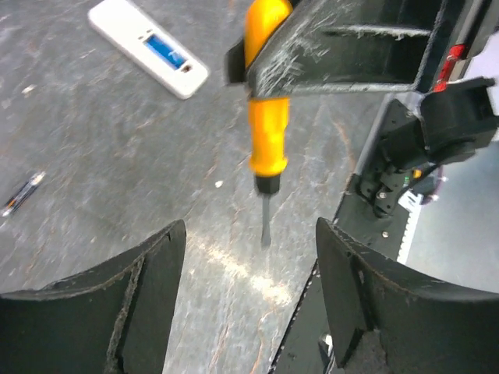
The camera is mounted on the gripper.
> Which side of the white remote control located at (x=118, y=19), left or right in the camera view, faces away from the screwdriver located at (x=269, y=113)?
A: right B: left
B
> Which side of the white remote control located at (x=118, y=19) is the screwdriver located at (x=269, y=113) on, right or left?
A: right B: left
A
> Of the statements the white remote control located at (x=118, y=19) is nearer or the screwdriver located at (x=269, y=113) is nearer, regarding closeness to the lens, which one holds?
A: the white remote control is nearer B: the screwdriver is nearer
B
